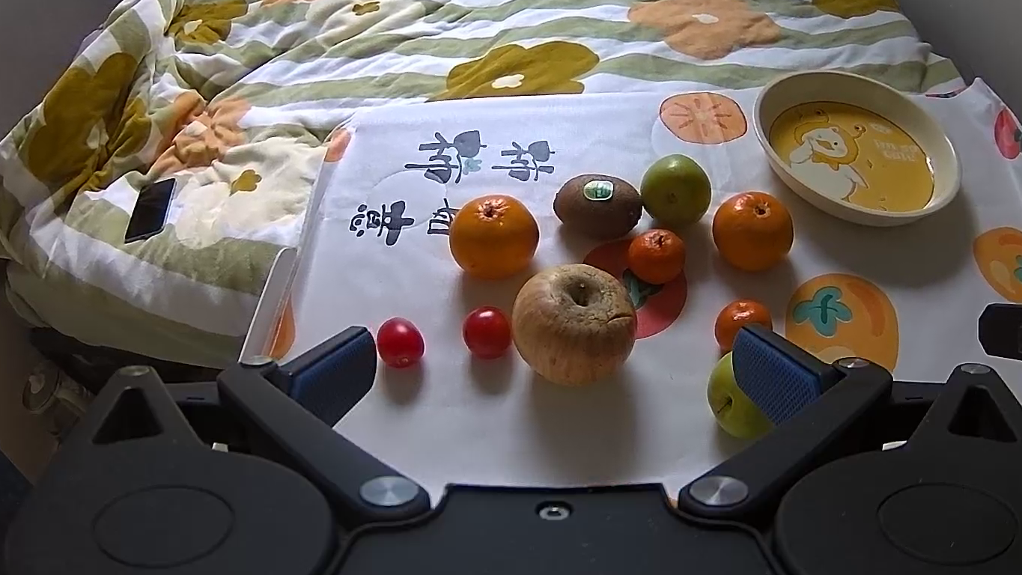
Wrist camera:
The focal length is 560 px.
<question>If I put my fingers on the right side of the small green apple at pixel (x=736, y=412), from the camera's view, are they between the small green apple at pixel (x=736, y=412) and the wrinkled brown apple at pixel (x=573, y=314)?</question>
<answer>no</answer>
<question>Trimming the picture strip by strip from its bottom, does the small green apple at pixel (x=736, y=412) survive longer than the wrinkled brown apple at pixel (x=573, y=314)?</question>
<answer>no</answer>
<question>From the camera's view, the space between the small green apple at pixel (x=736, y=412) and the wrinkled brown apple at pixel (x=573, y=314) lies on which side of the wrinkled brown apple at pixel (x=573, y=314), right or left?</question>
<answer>right</answer>
